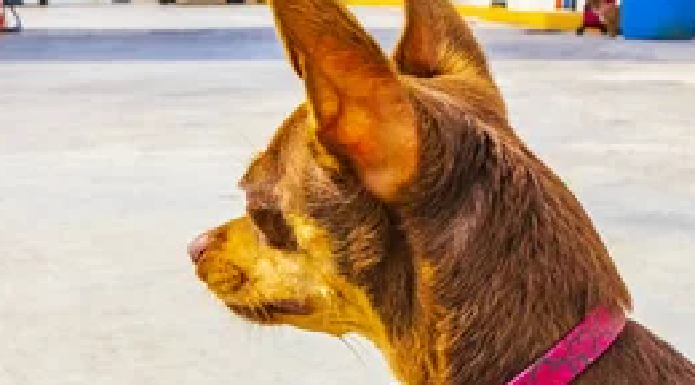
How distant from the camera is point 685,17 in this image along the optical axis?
642 inches

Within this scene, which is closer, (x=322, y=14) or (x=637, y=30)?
(x=322, y=14)

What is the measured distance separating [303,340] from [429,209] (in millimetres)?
1888

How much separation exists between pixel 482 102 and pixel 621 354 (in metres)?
0.36

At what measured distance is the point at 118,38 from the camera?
1622 centimetres

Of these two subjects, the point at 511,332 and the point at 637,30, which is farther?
the point at 637,30

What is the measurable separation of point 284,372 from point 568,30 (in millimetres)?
17002

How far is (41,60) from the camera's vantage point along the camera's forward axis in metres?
12.3

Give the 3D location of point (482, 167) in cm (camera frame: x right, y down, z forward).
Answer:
(15, -3, 139)

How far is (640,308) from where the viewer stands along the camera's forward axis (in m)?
3.37

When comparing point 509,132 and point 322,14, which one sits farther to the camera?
point 509,132

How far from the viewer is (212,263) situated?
1.68 meters

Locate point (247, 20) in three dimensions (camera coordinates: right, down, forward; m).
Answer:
(-1.82, -3.12, 22.12)

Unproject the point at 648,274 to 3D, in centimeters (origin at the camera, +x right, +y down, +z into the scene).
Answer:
(89, 24, 374)

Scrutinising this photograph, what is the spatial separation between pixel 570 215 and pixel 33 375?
180 centimetres

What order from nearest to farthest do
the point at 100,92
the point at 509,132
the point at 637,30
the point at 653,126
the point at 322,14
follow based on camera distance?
the point at 322,14 → the point at 509,132 → the point at 653,126 → the point at 100,92 → the point at 637,30

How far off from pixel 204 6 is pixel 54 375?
2812cm

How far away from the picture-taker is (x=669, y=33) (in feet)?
53.5

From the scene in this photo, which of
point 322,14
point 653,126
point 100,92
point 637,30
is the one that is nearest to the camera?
point 322,14

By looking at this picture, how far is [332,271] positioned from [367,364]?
158cm

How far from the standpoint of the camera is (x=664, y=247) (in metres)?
4.12

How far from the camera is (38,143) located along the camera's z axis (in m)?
6.33

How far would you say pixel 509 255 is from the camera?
138cm
